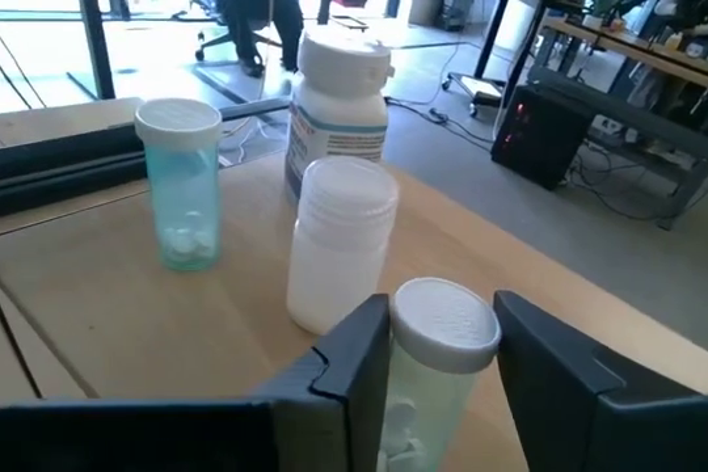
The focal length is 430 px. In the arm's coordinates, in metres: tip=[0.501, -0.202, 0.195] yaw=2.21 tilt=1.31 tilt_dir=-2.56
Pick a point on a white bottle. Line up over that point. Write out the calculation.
White bottle: at (338, 106)
Going straight down, the gripper lands at: (447, 308)
Offset right in the image ≈ -0.044 m
Offset up in the image ≈ 0.102 m
Image right, in the arm's axes = (cos(yaw), sin(yaw)) = (cos(2.21), sin(2.21)) = (-0.597, 0.803)
Image up, in the arm's axes = (-sin(yaw), cos(yaw)) = (-0.803, -0.597)
Move = offset right · image right + offset up · image up = -0.044 · (-0.597, 0.803) + 0.102 · (-0.803, -0.597) = (-0.056, -0.096) m
New position = tip + move = (0.501, -0.202) + (-0.056, -0.096) = (0.445, -0.298) m
Length of the move = √((-0.056)² + (-0.096)²) = 0.111 m
Lined up already (within 0.02 m)? 0.111 ≥ 0.02, so no
